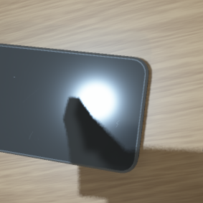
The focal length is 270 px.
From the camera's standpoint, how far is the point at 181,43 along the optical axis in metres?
0.152

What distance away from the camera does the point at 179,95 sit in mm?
153

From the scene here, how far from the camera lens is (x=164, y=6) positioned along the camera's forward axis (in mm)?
153

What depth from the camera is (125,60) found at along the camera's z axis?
15.2cm

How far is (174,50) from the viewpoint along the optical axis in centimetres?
15.3

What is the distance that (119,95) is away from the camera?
153 mm
